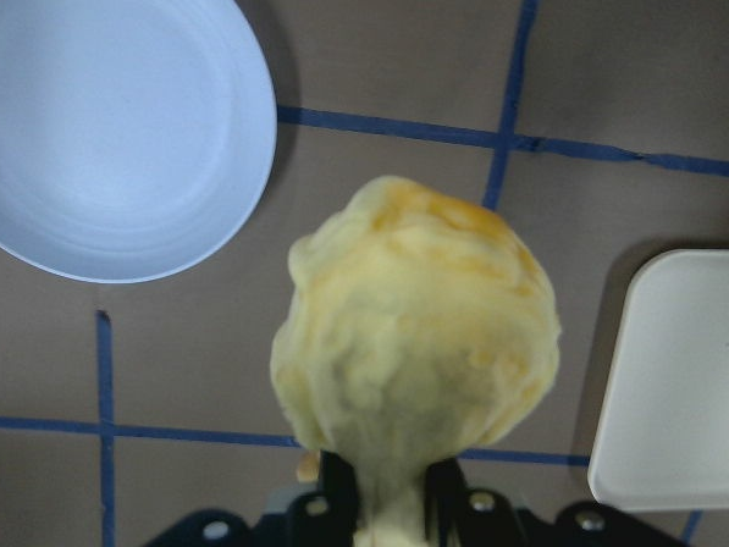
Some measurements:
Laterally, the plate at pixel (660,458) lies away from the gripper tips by 0.242 meters right.
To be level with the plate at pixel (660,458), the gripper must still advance 0.280 meters.
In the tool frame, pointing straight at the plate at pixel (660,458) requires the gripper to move down.
